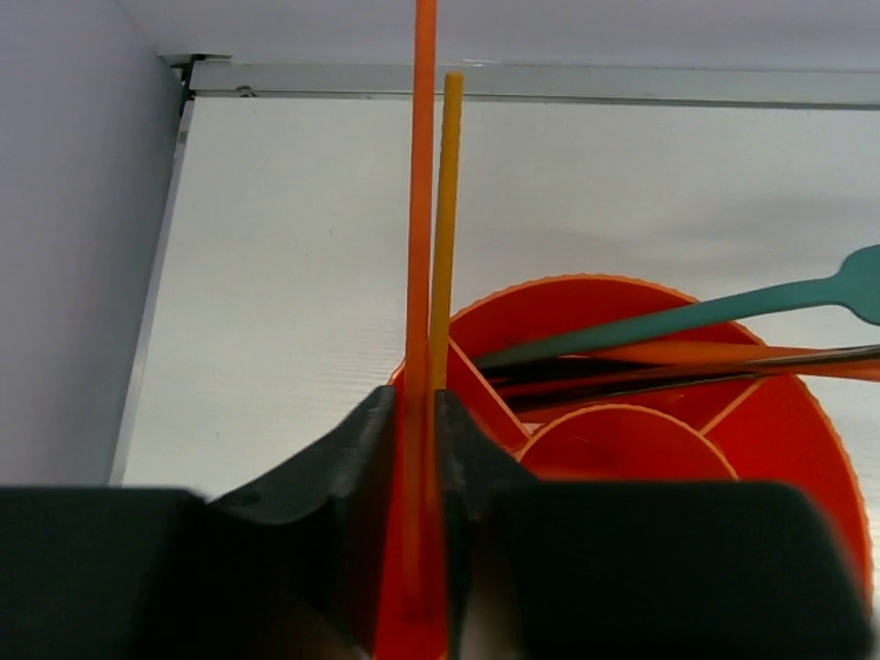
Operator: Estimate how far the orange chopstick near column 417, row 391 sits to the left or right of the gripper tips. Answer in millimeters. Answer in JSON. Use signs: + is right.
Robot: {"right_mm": 1}
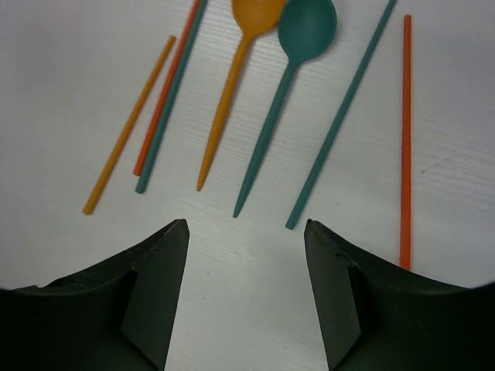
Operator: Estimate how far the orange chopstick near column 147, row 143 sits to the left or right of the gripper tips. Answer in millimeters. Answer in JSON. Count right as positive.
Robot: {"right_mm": -87}
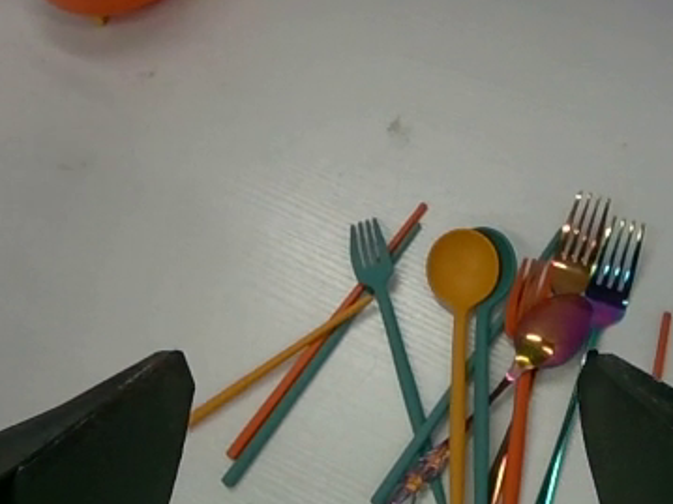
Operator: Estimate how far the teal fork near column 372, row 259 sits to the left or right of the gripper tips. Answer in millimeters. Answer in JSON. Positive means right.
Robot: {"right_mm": -6}
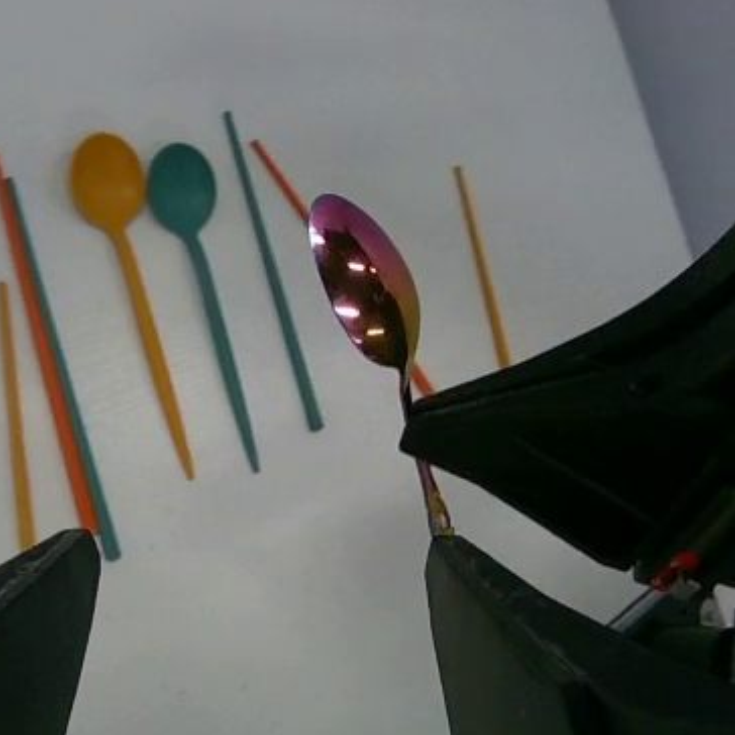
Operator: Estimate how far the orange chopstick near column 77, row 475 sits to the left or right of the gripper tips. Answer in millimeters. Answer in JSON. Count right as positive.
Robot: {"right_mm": -95}
